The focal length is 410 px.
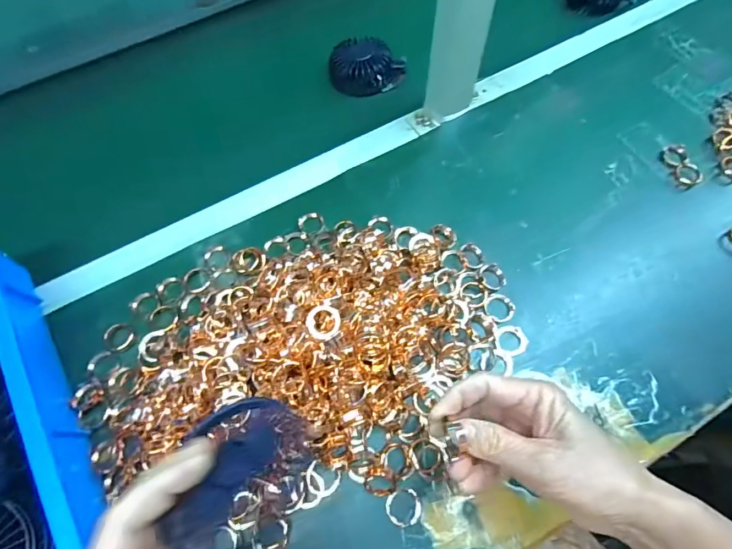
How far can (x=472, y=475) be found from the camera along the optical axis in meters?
0.27

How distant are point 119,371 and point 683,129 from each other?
665 millimetres

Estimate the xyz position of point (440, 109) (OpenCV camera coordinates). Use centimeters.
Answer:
(8.9, -19.8, 49.7)

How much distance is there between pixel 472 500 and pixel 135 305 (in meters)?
0.36

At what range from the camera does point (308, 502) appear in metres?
0.34

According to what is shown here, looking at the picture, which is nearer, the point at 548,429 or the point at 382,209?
the point at 548,429

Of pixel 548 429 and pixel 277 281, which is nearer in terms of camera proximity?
pixel 548 429

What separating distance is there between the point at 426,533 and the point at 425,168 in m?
0.36

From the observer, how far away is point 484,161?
475 mm

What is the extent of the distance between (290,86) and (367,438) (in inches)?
31.61

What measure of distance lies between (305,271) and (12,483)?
0.913ft

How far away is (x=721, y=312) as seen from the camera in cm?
40.5

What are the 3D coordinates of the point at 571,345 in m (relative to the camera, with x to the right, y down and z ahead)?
(0.194, 0.067, 0.392)

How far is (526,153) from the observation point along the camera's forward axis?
19.02 inches

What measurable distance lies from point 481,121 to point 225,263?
1.134 ft

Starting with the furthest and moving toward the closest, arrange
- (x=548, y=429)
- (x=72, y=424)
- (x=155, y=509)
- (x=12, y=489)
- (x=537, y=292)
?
1. (x=537, y=292)
2. (x=72, y=424)
3. (x=12, y=489)
4. (x=548, y=429)
5. (x=155, y=509)

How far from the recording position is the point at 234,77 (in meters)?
0.88

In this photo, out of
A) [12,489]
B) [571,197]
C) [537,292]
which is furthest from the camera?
[571,197]

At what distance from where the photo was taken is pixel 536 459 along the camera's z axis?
24.9cm

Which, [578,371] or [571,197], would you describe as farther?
[571,197]

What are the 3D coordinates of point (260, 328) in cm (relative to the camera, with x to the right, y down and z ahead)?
(-8.9, 4.6, 35.2)

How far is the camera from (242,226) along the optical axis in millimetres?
460

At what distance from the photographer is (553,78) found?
535 millimetres
